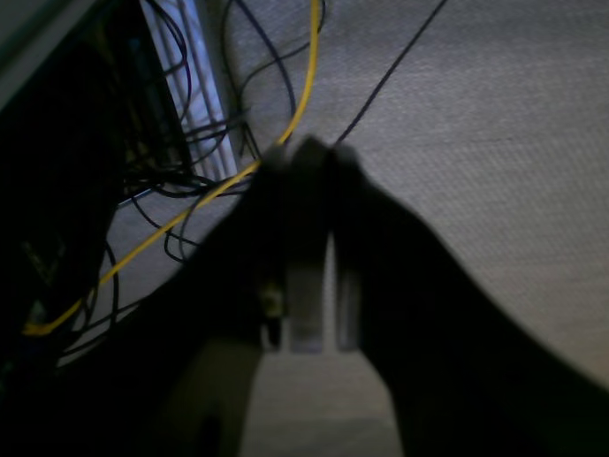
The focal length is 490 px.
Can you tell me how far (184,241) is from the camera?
813 millimetres

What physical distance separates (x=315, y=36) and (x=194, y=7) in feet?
0.496

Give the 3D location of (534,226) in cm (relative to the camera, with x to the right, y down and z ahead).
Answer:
(42.4, -0.4, 87.8)

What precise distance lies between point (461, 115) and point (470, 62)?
0.084 m

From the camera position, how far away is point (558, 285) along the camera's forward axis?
998mm

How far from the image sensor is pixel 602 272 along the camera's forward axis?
3.206 ft

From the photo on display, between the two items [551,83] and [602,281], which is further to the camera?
[602,281]

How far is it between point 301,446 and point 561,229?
102.4 centimetres

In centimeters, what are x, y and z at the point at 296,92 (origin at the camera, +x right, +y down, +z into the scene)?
(-1.0, -19.0, 66.8)

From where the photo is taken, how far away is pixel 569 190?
819mm

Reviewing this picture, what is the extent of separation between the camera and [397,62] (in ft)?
2.111

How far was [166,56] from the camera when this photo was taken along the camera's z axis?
1.965 ft

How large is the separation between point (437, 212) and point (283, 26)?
1.381ft

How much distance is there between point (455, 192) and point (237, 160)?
0.370 meters

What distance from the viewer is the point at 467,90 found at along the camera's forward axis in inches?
26.71

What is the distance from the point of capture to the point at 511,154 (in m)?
0.761

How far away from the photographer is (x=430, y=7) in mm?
593

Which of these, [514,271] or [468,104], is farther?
[514,271]

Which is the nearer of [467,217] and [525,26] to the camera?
[525,26]

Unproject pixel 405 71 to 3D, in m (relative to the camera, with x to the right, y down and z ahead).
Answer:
(0.139, -0.217, 0.652)

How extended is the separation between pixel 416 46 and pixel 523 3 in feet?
0.469
